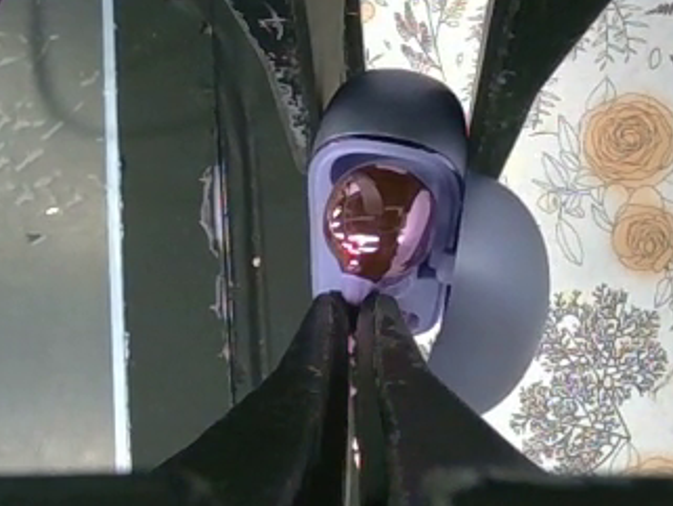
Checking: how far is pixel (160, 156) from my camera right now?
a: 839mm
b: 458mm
b
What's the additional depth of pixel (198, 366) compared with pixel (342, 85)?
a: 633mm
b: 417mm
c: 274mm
c
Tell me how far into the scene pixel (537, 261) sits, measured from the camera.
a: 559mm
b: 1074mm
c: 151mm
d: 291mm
c
